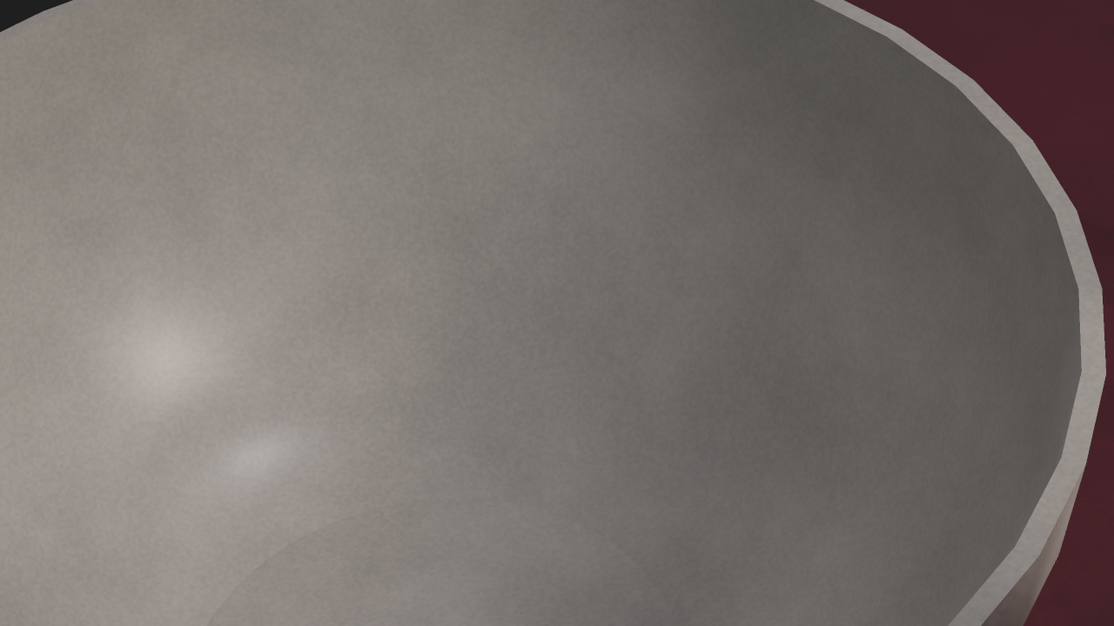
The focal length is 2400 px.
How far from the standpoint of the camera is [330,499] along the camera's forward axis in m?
0.397

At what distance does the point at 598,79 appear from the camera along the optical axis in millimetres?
396

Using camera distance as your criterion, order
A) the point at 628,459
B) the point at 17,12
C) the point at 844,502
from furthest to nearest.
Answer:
1. the point at 17,12
2. the point at 628,459
3. the point at 844,502

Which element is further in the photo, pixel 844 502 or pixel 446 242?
pixel 446 242

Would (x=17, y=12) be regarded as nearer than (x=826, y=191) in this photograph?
No

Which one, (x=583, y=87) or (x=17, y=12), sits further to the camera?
(x=17, y=12)

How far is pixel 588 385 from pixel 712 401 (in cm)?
2.3

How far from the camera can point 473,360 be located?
0.407 meters

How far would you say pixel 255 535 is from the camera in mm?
392

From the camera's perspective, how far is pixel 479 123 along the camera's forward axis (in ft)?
1.325

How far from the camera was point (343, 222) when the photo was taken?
407 mm

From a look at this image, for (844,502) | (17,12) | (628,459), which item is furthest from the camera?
(17,12)

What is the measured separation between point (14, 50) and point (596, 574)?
123 mm

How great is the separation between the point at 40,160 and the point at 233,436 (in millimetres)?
55

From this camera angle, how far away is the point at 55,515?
38.0cm

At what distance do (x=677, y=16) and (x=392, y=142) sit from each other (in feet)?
0.179

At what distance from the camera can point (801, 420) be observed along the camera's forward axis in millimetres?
379

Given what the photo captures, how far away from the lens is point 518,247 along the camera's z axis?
406 mm

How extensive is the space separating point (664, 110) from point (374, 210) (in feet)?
0.174

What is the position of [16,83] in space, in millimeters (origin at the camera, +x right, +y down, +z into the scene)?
(-85, -36, 378)

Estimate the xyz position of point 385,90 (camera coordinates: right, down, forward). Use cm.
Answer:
(-2.9, -3.7, 40.2)

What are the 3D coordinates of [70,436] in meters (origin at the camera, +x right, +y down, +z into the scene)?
(-0.078, 0.020, 0.387)

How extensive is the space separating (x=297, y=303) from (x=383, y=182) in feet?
0.083
